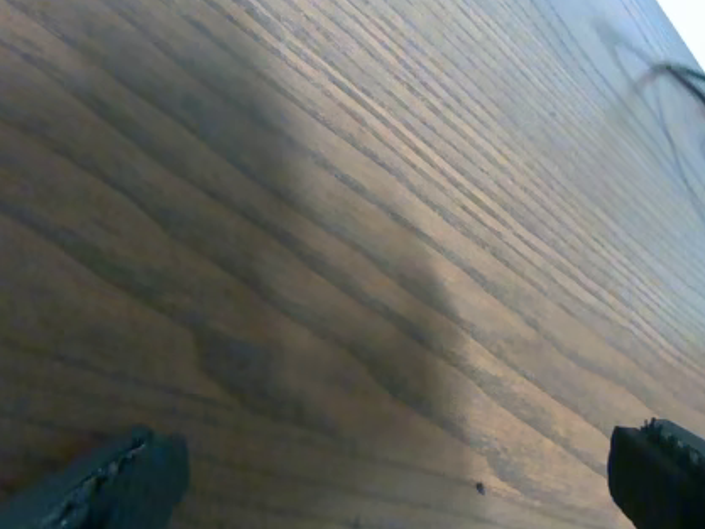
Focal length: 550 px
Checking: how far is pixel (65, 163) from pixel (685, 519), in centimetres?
12.0cm
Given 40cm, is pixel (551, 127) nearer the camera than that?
yes
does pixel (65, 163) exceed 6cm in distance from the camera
yes
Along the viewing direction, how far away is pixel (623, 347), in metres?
0.227m
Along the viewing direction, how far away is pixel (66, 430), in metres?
0.096m
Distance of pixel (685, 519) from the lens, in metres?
0.076m
